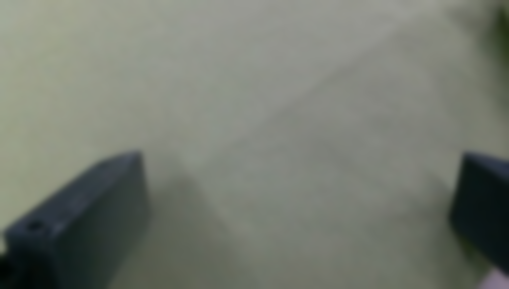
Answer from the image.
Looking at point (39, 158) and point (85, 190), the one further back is point (39, 158).
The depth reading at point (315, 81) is 12.0 centimetres.
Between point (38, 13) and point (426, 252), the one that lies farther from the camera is point (38, 13).
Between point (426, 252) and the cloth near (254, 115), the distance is 7.1 centimetres.
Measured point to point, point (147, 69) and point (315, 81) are 6.7 centimetres apart.
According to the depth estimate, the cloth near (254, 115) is 11.4 centimetres from the camera.
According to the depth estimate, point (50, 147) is 11.2 centimetres from the camera.
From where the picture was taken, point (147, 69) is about 12.6 centimetres away.
